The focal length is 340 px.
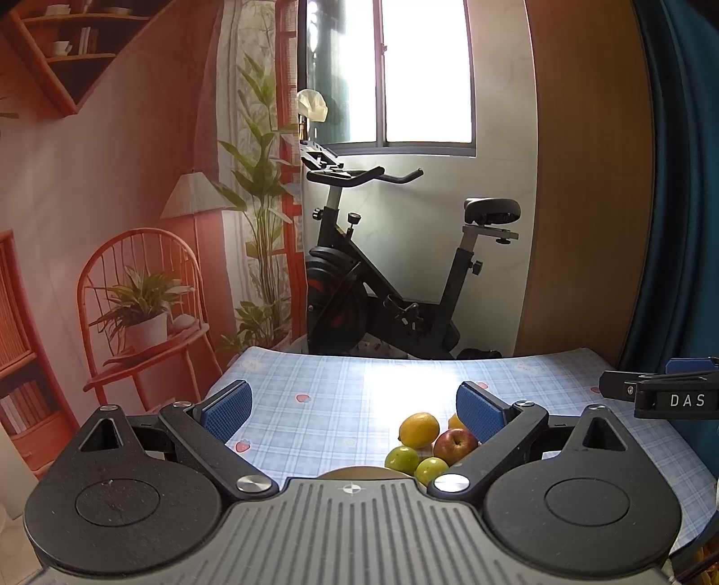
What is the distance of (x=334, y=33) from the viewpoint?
1.457 m

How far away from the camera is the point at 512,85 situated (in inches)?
42.12

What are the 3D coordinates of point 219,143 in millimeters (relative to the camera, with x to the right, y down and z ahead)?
(-409, -499, 889)

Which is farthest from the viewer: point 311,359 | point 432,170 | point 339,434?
point 432,170

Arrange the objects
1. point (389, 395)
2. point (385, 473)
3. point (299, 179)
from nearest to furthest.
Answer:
point (385, 473)
point (389, 395)
point (299, 179)

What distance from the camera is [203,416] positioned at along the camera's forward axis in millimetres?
98

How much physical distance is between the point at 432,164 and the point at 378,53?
722 millimetres

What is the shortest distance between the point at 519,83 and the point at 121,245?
154.6 cm

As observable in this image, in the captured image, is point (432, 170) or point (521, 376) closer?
point (521, 376)

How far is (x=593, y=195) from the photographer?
60.2 centimetres

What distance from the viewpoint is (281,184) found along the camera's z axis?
3.778 ft

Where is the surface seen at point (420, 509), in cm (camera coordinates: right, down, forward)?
(1.3, 3.8, 5.3)

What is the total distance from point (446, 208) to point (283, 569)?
1.462m

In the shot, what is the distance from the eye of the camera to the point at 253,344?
1.190 metres

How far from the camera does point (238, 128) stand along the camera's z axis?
0.930 m

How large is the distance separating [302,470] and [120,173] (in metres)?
0.791

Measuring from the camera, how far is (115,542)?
35mm

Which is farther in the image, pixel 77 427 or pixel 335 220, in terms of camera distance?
pixel 335 220

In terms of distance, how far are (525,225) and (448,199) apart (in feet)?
1.140

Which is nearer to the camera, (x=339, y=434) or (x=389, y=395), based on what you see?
(x=339, y=434)

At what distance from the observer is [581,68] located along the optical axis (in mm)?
501

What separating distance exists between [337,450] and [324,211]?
42.02 inches

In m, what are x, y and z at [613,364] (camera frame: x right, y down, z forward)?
(0.689, 0.155, 0.680)
